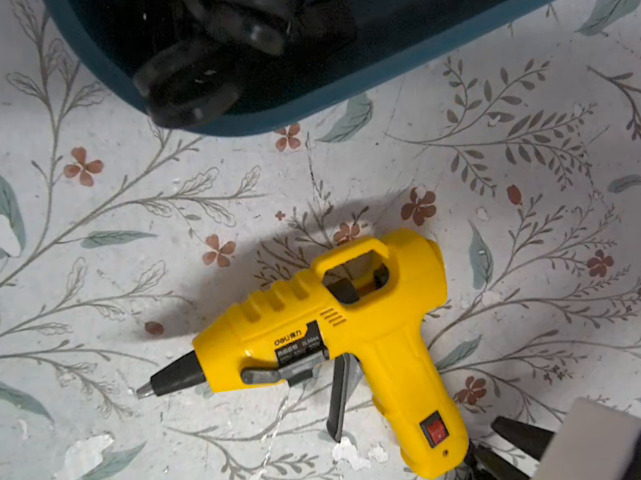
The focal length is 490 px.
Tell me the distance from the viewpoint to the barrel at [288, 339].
19.7 centimeters
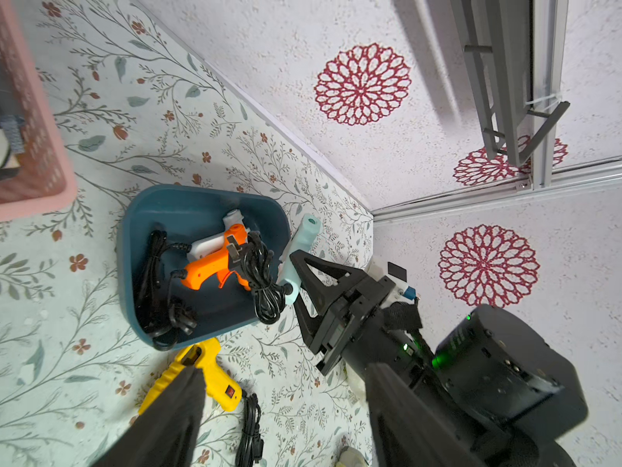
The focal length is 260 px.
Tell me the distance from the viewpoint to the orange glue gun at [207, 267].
31.6 centimeters
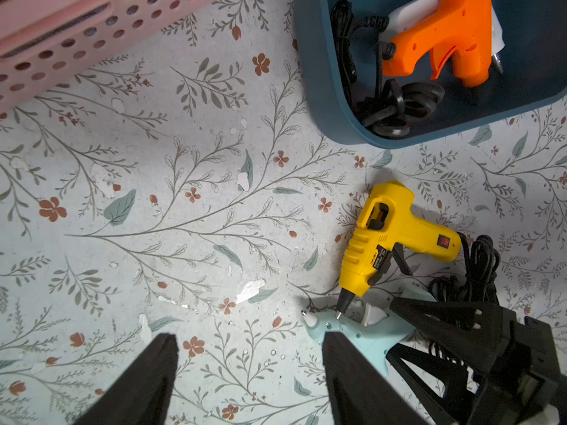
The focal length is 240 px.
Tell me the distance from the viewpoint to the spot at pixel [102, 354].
19.0 centimeters
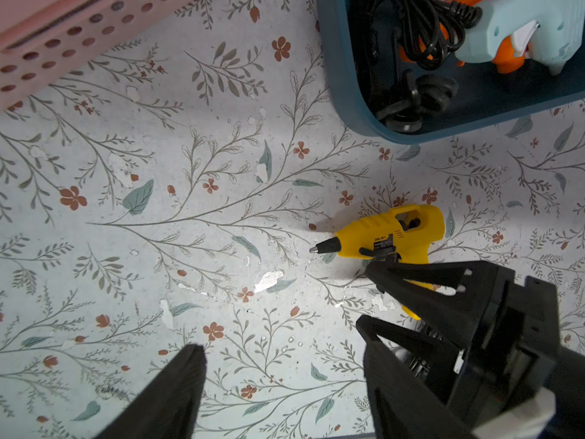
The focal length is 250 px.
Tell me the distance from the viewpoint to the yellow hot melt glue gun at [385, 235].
22.8 centimeters
